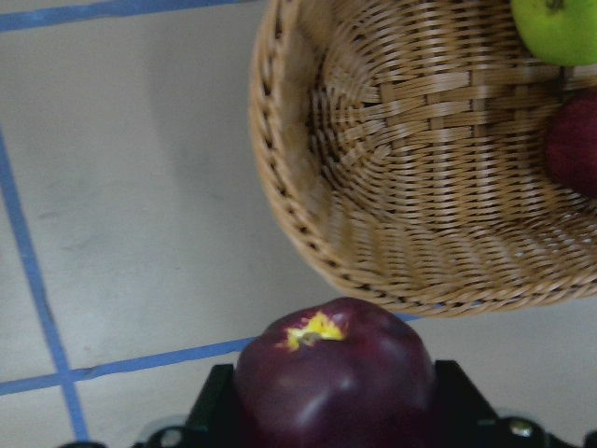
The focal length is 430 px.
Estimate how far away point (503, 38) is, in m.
0.29
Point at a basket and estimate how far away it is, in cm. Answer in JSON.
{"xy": [398, 114], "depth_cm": 29.0}
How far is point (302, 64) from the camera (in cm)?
25.1
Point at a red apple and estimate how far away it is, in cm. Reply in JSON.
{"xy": [337, 375], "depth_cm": 13.4}
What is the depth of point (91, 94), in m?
0.27
